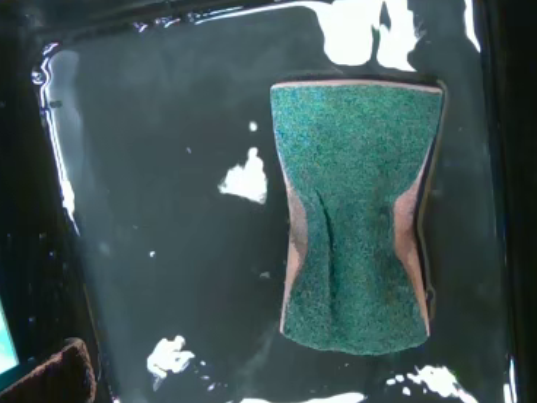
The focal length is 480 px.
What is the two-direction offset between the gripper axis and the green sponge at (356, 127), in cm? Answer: That's 1.3 cm to the right and 2.7 cm up.
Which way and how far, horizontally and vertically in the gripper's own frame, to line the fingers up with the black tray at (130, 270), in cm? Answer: The sideways and vertical offset from the gripper's axis to the black tray at (130, 270) is 7.8 cm to the left and 4.1 cm down.
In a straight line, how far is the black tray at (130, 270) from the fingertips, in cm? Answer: I'd put it at 13.0 cm.
